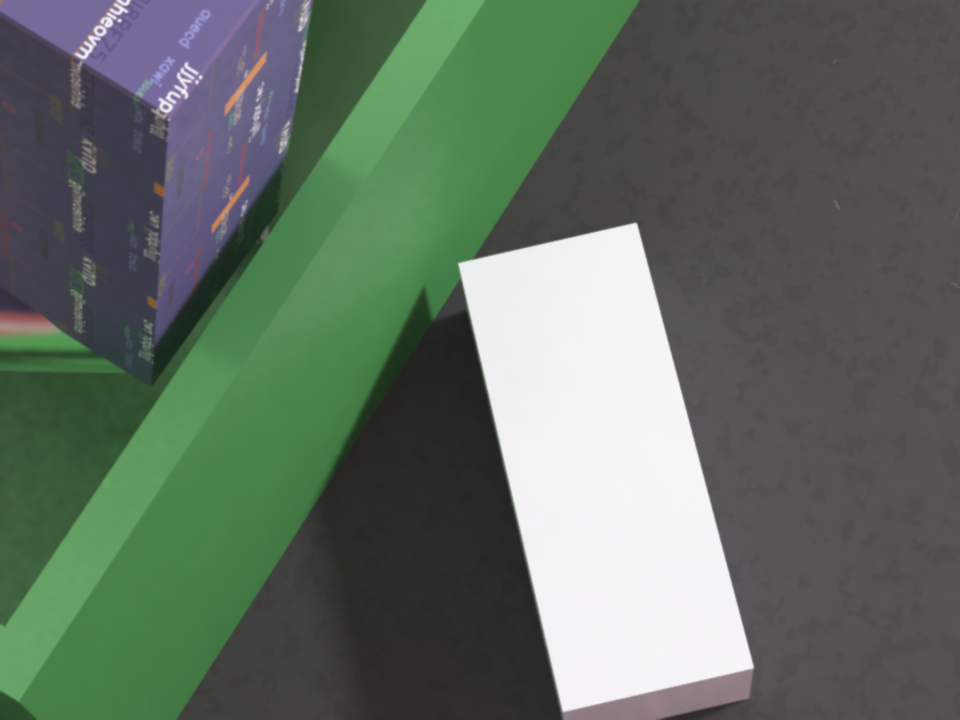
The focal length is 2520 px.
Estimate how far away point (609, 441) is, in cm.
67.4
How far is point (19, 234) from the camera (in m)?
0.597
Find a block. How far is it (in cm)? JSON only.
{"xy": [605, 480], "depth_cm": 67.0}
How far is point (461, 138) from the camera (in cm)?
66.5
